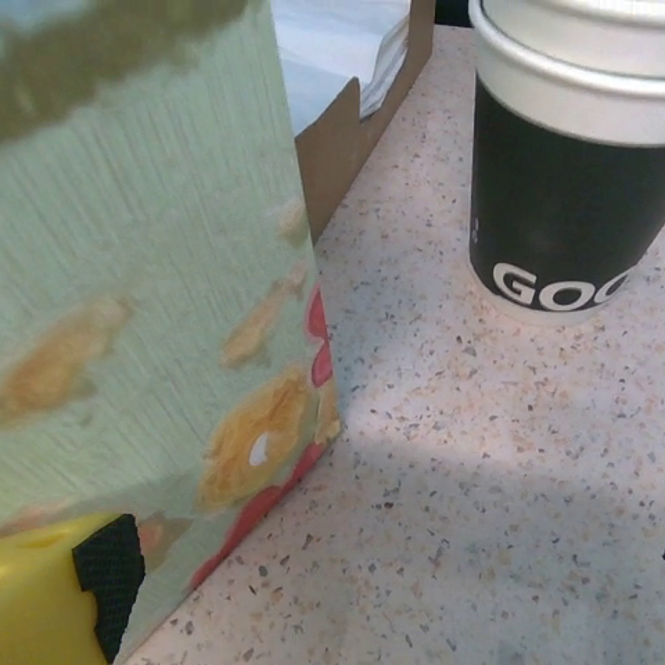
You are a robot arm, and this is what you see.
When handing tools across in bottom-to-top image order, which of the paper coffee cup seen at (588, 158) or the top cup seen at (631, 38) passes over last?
the top cup
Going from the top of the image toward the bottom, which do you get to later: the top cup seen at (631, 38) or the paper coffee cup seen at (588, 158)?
the paper coffee cup
